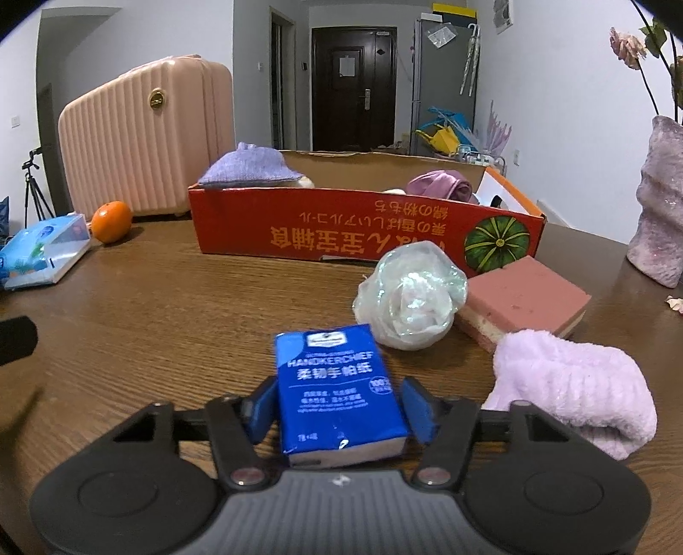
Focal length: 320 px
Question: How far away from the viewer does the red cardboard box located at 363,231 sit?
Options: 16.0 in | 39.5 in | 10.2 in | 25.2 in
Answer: 10.2 in

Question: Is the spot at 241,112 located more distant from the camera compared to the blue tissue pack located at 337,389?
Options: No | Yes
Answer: Yes

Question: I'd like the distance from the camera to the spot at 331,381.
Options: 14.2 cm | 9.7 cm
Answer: 14.2 cm

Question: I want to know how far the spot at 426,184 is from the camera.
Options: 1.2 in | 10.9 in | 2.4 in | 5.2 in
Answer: 10.9 in

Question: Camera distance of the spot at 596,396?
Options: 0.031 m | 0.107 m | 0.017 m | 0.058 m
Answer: 0.107 m

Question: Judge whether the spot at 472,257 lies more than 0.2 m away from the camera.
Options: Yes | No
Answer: Yes

